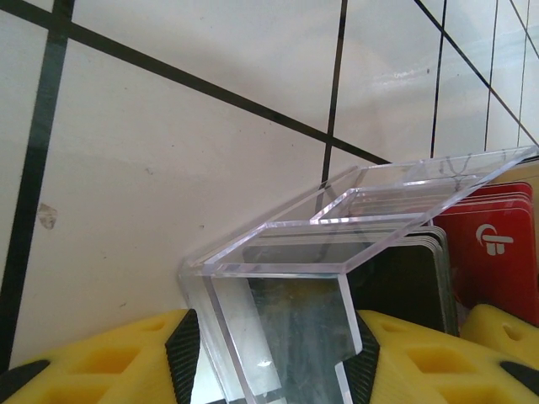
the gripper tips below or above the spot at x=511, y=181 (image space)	below
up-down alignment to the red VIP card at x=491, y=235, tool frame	up: 2.1 centimeters
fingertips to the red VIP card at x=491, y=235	6.9 centimeters
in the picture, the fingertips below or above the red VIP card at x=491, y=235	below
